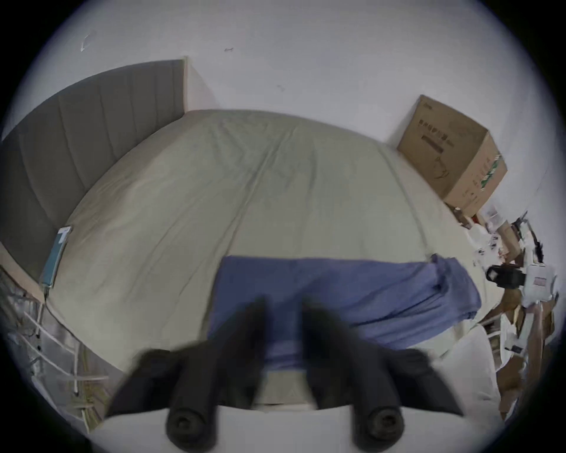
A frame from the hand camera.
<question>how far is it point (391, 332) to point (281, 139)
Report lengths in meters.</question>
<answer>0.644</answer>
<question>in the picture how much farther away point (249, 108) is than point (369, 312)
Report lengths in meters.</question>
<answer>0.627</answer>
<question>Looking from the camera, how much further away is point (281, 139) than point (303, 285)? Report lengths in meters.</question>
<answer>0.329</answer>
<question>Compute the depth of point (391, 332) in camera coordinates. Report lengths in meters.</question>
<answer>0.199</answer>
<question>Would you say point (268, 276) lies more than 0.2 m from where the camera is?</question>
<answer>Yes</answer>
<question>Straight-line distance, point (369, 312) to point (303, 285)? Report lengths in meters.</question>
<answer>0.116</answer>
